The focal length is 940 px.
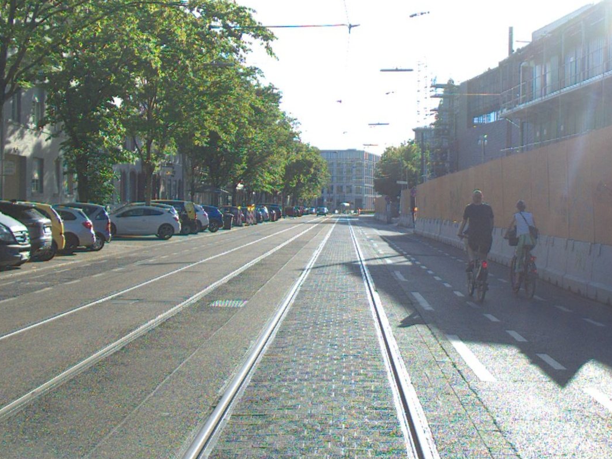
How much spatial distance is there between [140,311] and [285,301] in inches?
97.6

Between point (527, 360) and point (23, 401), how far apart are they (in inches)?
193

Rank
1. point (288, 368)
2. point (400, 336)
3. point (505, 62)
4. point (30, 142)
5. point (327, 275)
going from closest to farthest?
point (288, 368) → point (400, 336) → point (327, 275) → point (30, 142) → point (505, 62)

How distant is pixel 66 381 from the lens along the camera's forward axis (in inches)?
326

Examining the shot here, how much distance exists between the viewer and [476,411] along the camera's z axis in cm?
705

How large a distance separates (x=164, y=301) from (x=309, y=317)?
3080mm

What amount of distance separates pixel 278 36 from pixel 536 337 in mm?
15803

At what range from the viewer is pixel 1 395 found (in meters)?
7.78

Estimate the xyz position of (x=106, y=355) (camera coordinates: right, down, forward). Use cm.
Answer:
(-204, 123, 983)

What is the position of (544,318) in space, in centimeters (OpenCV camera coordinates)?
(348, 124, 1352)

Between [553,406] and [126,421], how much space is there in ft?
10.8

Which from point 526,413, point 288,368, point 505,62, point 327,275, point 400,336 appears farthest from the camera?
point 505,62

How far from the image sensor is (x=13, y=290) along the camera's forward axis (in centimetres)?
1808

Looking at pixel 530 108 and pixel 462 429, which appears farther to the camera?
pixel 530 108

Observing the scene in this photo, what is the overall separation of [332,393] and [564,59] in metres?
33.4

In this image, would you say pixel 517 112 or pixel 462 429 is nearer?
pixel 462 429

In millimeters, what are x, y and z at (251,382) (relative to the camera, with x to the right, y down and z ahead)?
(-468, 1274, 8318)

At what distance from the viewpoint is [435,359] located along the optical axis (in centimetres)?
953

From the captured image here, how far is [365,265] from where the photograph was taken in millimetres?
25388

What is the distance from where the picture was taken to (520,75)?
48229 mm

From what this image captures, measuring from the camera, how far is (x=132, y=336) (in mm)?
11047

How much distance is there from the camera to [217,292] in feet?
55.1

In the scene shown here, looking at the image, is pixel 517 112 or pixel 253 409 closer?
pixel 253 409
